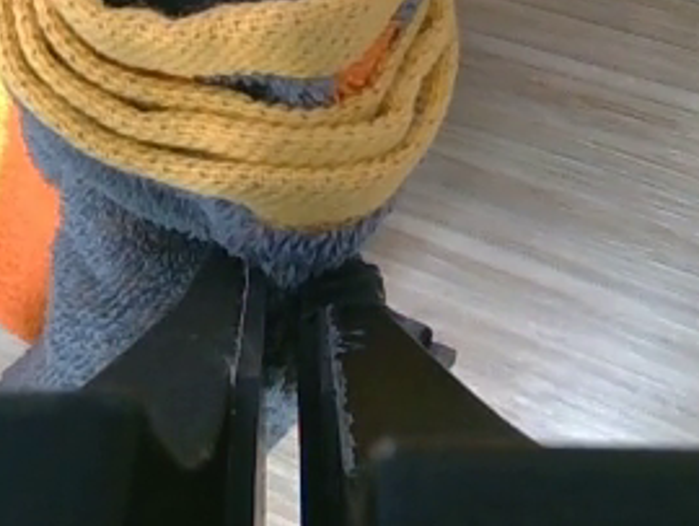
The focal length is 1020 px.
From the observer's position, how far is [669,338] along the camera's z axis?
15.3cm

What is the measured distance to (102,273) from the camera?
0.14m

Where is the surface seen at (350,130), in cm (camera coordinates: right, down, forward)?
(0.0, -1.4, 10.9)

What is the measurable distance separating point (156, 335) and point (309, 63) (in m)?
0.03

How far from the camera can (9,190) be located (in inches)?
7.14

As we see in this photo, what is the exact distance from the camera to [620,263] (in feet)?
0.49

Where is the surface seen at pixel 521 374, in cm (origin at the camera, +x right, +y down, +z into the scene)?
(2.8, 1.8, 16.9)

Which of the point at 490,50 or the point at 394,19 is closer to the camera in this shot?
the point at 394,19

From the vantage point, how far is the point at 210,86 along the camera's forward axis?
4.22 inches

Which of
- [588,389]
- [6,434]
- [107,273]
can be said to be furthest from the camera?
[588,389]

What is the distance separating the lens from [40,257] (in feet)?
0.61

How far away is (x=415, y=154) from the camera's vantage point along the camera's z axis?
117mm

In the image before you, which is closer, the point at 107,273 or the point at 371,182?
the point at 371,182

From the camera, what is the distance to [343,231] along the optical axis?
11.6cm

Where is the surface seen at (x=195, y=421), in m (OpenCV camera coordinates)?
(-0.012, 0.012, 0.079)

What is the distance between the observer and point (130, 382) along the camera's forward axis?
8.8cm

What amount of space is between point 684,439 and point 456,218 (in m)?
0.12

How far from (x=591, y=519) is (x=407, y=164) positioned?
8.4 centimetres

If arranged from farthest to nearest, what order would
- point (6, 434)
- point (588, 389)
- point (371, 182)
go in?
1. point (588, 389)
2. point (371, 182)
3. point (6, 434)

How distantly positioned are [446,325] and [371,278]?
5.1 centimetres

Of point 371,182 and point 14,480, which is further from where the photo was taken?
point 371,182

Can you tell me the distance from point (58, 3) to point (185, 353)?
4.0 cm

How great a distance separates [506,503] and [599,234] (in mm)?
116
